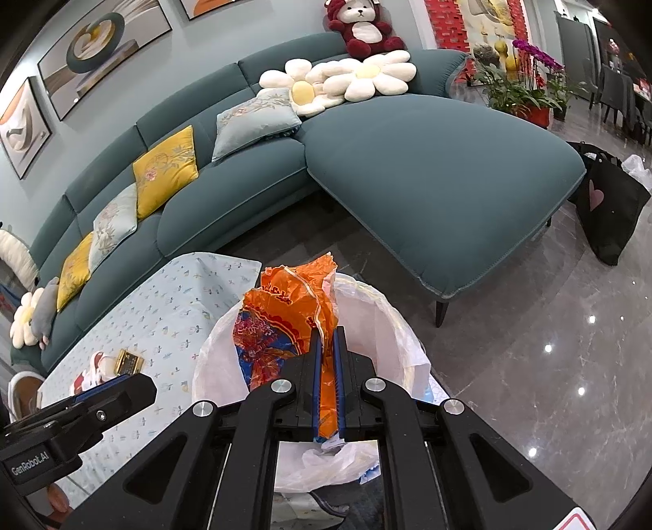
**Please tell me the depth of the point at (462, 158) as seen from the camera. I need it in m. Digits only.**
0.482

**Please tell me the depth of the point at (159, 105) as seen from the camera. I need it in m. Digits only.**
0.969

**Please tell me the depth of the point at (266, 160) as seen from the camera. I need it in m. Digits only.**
0.865

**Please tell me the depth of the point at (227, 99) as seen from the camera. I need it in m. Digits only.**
1.101

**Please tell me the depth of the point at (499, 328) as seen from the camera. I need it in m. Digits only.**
0.593

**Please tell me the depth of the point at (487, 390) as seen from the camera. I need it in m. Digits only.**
0.505

